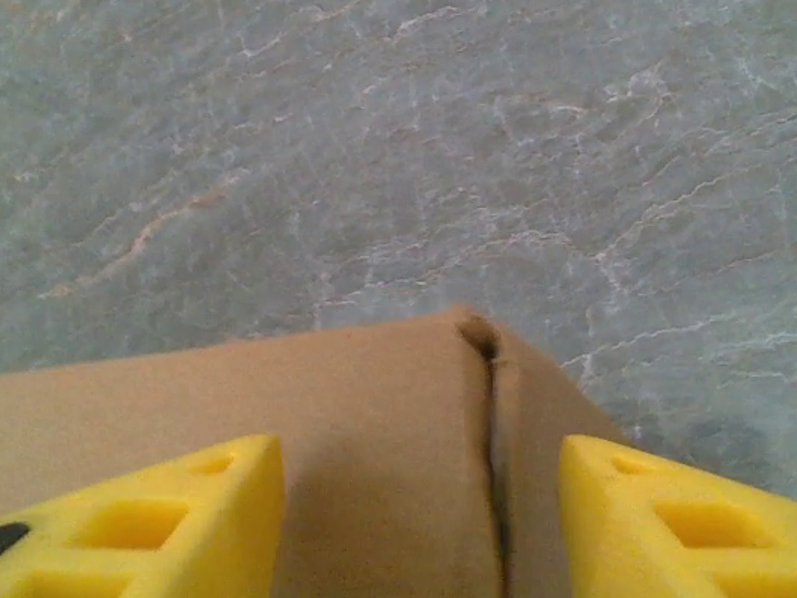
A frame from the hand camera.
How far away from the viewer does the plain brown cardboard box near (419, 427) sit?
About 4 inches
